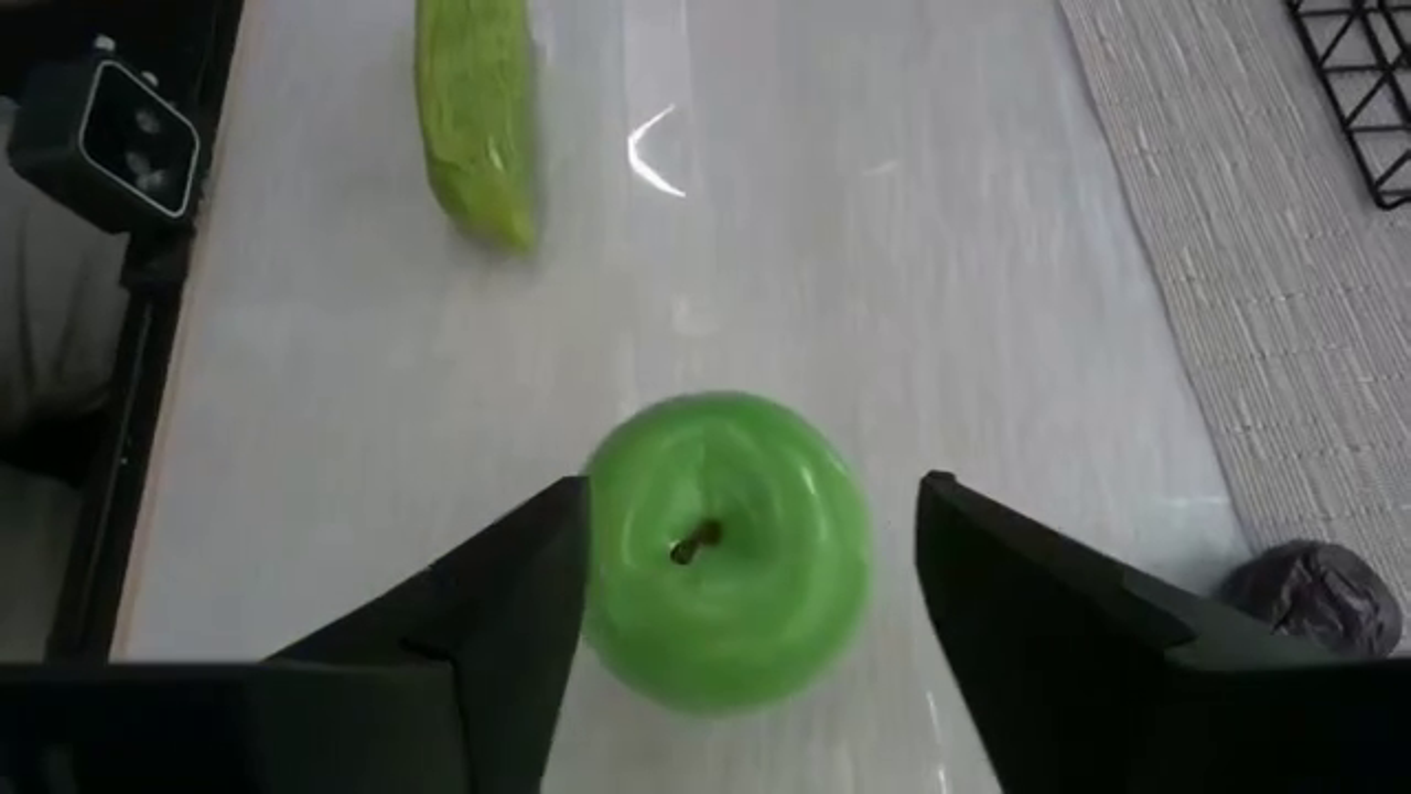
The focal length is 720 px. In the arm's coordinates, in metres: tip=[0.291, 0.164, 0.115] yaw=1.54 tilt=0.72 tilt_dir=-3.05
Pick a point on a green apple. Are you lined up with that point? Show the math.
Green apple: pixel (722, 548)
Where the gripper would land, going straight down: (775, 565)
Error right in the picture ≈ -0.012 m
Error up in the picture ≈ 0.004 m
Picture right, in the arm's axes = (cos(yaw), sin(yaw)) = (cos(1.54), sin(1.54)) = (0.031, 1.000)
Picture up, in the arm's axes = (-sin(yaw), cos(yaw)) = (-1.000, 0.031)
Move = error right × picture right + error up × picture up = -0.012 × (0.031, 1.000) + 0.004 × (-1.000, 0.031) = (-0.004, -0.012) m
Goal = tip + move = (0.291, 0.164) + (-0.004, -0.012) = (0.287, 0.152) m
Length of the move = √((-0.004)² + (-0.012)²) = 0.013 m
Lined up (within 0.02 m)? 0.013 < 0.02, so yes
